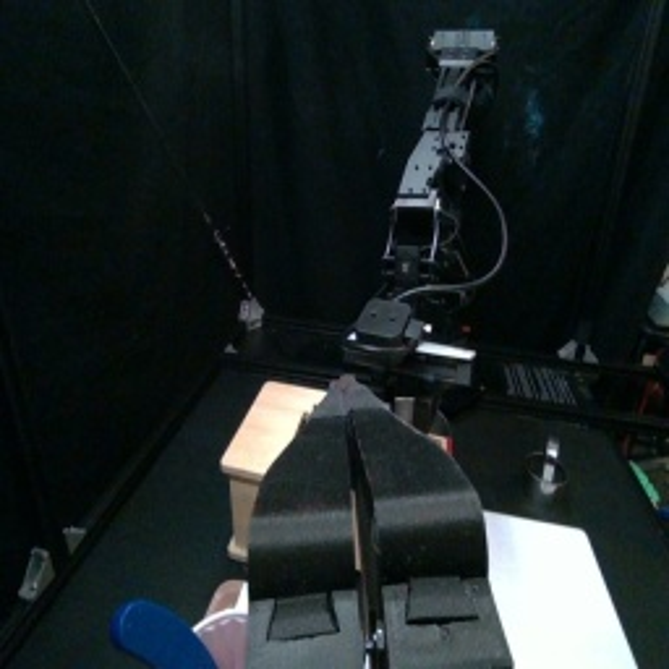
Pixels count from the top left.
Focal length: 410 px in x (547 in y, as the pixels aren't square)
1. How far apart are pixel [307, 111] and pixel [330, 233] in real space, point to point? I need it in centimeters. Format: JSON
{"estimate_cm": 21.5}
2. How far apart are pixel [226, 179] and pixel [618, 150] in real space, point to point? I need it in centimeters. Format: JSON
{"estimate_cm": 81.1}
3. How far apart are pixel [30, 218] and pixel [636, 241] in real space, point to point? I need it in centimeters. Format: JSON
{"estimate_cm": 105.0}
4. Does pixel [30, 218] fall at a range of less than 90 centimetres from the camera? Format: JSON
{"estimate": true}
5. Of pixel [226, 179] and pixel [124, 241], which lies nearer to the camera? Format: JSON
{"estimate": "pixel [124, 241]"}
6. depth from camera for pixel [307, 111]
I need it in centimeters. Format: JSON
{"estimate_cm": 92.1}
